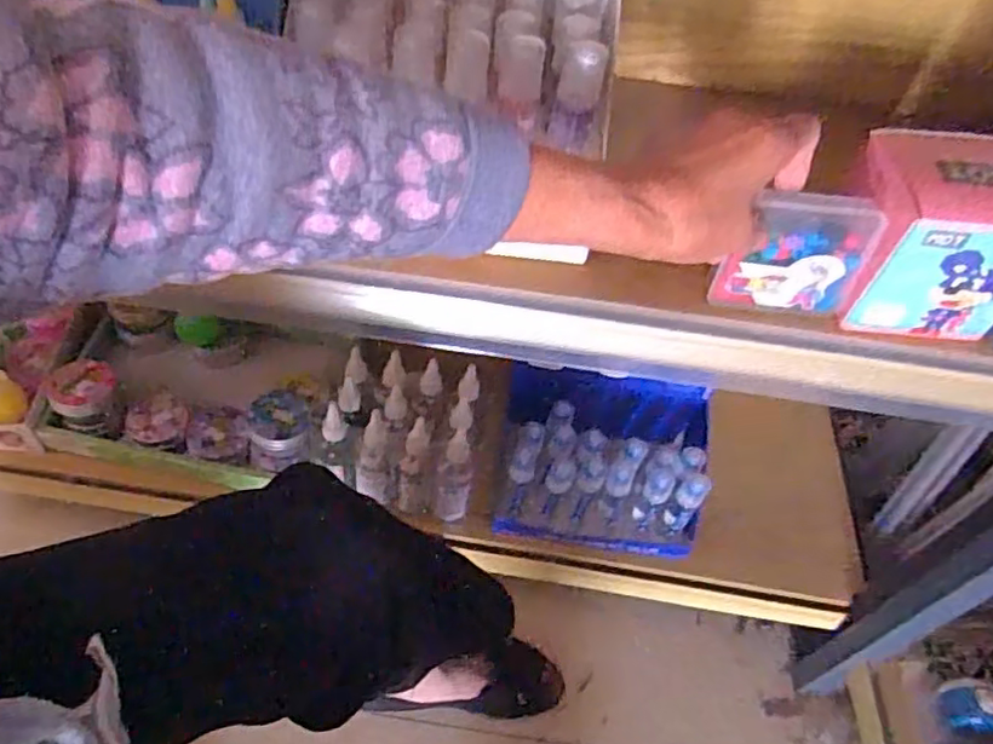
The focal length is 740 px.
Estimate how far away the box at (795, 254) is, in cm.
47.0
